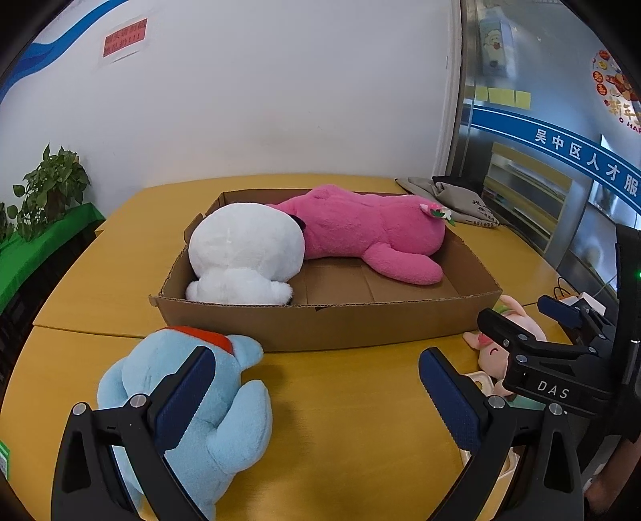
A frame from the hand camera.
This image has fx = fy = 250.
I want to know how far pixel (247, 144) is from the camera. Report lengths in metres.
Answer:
Its depth is about 0.840 metres.
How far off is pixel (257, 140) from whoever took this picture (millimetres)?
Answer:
Roughly 837 millimetres.
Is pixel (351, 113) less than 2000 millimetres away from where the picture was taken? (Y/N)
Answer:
Y
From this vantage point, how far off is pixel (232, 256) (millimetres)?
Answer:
I'd say 276 millimetres.
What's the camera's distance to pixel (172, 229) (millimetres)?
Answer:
The camera is 533 millimetres from pixel (172, 229).
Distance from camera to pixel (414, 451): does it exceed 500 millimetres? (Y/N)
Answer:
N
